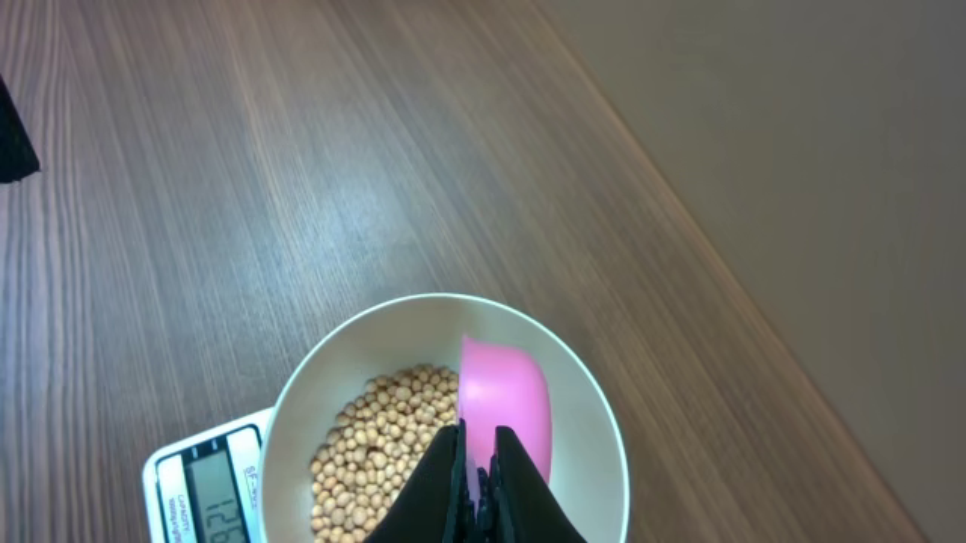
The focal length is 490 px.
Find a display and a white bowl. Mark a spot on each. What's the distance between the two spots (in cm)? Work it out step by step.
Display: at (209, 469), depth ≈ 26.6 cm
White bowl: at (403, 334), depth ≈ 26.7 cm
Offset in the image plane ≈ 13.0 cm
Depth offset = 26.7 − 26.6 = 0.1 cm
Straight-line distance = √(offset in the image plane² + depth offset²) = √(13.0² + 0.1²) = 13.0 cm
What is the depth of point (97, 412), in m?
0.281
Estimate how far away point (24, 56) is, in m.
0.393
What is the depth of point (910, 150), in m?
0.322
